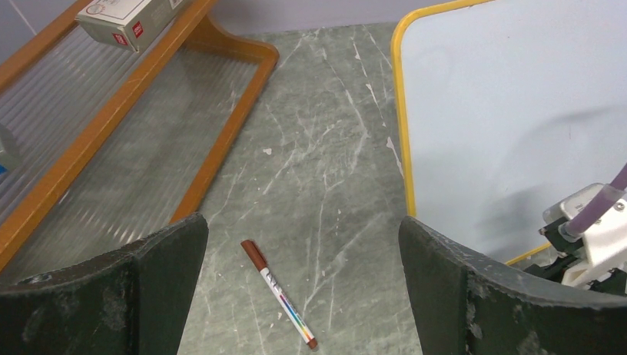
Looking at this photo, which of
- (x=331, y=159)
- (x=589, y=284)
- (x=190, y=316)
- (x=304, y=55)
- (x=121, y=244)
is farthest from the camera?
(x=304, y=55)

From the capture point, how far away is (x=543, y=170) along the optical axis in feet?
1.036

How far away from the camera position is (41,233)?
39.8 cm

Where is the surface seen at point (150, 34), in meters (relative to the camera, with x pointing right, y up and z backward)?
(-0.173, 0.152, -0.351)

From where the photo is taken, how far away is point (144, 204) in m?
0.426

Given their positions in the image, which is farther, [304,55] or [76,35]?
[304,55]

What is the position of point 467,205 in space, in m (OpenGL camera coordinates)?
(0.143, -0.026, -0.306)

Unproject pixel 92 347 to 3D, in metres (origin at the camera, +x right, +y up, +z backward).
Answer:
(-0.049, -0.038, -0.073)

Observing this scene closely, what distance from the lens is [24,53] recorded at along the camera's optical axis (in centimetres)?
33.8

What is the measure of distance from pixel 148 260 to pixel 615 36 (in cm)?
39.2

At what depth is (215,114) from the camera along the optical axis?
509 mm

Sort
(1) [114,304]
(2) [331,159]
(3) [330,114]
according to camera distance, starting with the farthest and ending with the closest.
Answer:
1. (3) [330,114]
2. (2) [331,159]
3. (1) [114,304]

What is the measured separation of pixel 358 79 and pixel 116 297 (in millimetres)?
532

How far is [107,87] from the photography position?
35.3 cm

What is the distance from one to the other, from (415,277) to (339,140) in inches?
14.98

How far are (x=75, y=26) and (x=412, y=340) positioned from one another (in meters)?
0.504

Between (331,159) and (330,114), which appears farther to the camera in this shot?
(330,114)

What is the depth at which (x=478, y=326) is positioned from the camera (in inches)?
2.96

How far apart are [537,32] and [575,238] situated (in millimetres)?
164

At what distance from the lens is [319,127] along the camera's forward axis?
0.503 meters

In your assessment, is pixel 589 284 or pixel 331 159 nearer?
pixel 589 284

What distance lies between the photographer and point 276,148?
480mm

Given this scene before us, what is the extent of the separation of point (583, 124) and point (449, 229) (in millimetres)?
160
